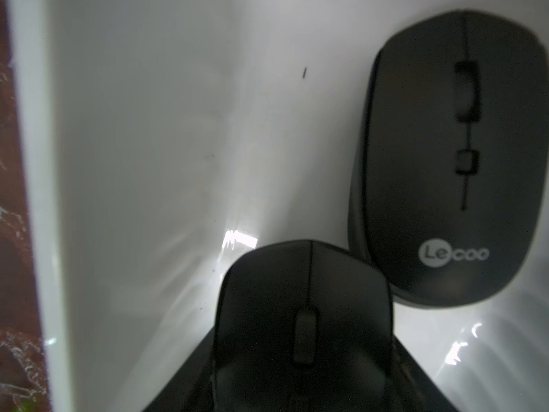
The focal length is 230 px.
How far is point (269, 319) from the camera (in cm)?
7.2
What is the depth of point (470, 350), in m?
0.114
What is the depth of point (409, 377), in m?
0.067
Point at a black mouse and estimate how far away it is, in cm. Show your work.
Pixel: (447, 187)
Edge pixels: (359, 143), (545, 175)
Size in pixels = √((545 - 359)² + (175 - 143)²) = 189 px
True size ≈ 5.5 cm
Distance = focal length · true size / size in pixels = 230 · 5.5 / 189 = 6.7 cm
